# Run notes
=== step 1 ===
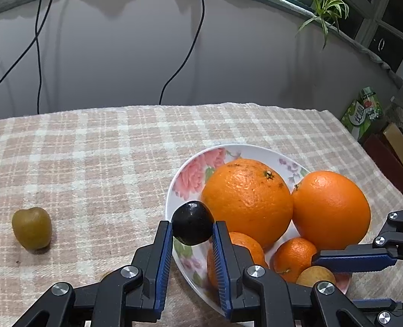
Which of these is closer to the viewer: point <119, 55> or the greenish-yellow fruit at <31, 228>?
the greenish-yellow fruit at <31, 228>
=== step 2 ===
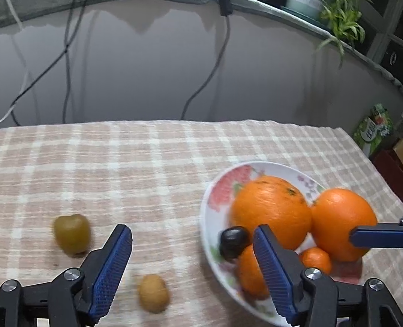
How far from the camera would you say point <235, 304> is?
16.0 cm
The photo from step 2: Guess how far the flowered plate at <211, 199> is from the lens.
19.6 cm
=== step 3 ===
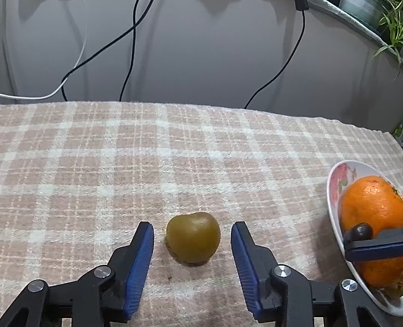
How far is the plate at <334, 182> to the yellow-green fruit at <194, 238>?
14.7 cm
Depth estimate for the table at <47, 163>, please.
15.9 cm
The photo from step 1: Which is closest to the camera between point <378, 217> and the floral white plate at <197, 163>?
the floral white plate at <197, 163>
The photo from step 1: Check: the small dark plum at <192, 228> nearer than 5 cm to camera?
no
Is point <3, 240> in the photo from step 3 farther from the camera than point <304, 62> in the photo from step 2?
no
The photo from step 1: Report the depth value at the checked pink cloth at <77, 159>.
20.2 cm
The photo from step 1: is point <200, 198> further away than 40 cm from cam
no
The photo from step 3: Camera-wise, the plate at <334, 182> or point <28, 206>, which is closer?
point <28, 206>
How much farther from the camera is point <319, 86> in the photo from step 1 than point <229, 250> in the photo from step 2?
45.9 cm
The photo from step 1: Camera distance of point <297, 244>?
15.6 cm
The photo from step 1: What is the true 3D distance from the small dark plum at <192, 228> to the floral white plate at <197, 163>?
9.1 cm
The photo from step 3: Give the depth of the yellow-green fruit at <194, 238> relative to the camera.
12.8 cm
